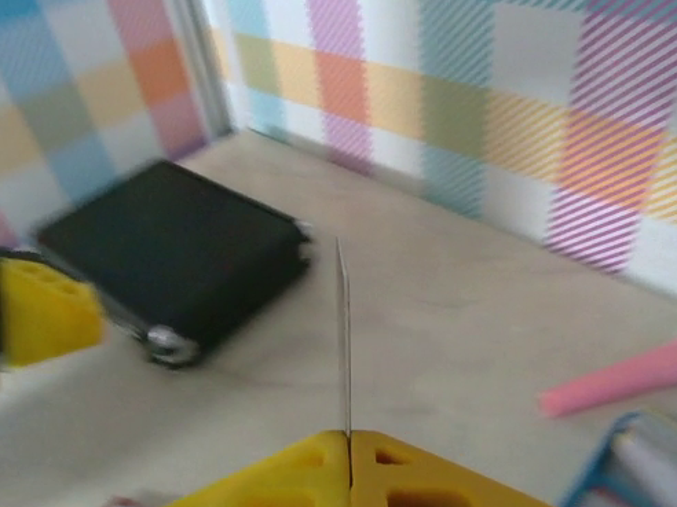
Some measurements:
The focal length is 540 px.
Query: Is the spot at 40,231 more than 120 cm from where the picture was taken?
(a) No
(b) Yes
Result: a
Query: Answer this for the image: the spot at 55,92 closer to the camera than the spot at 507,326?
(a) Yes
(b) No
Result: b
Query: What depth does the camera see the spot at 396,220 at?
(a) 35 cm
(b) 69 cm
Result: b
